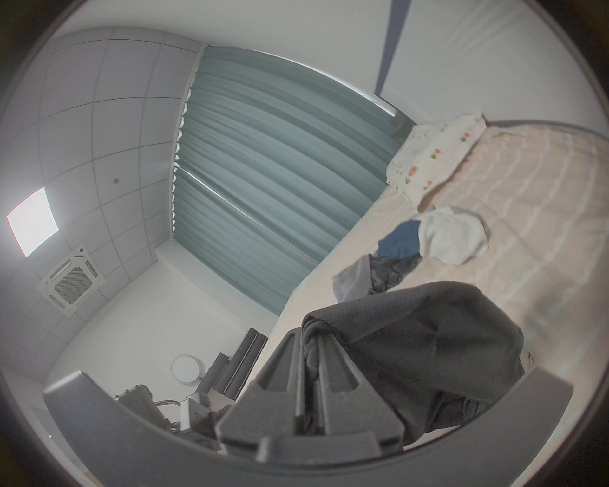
Between pixel (x=204, y=230) and pixel (x=309, y=100), the lens is nearest to pixel (x=309, y=100).
The segment joining pixel (x=213, y=140) and pixel (x=204, y=230) has a length of 1.4 metres.
A string stretched from pixel (x=307, y=244) to pixel (x=251, y=170) would measure 1.1 metres.
Pixel (x=213, y=140) appears at a camera distance of 1.6 metres.
The estimated depth of pixel (x=251, y=240) from the camera is 2.2 metres.
Between pixel (x=251, y=170) and pixel (x=282, y=241), the one more in the foreground is pixel (x=251, y=170).
Pixel (x=307, y=244) appears at a camera distance of 1.9 metres.
Pixel (x=309, y=100) and pixel (x=282, y=241) sit about 1.6 metres from each other.
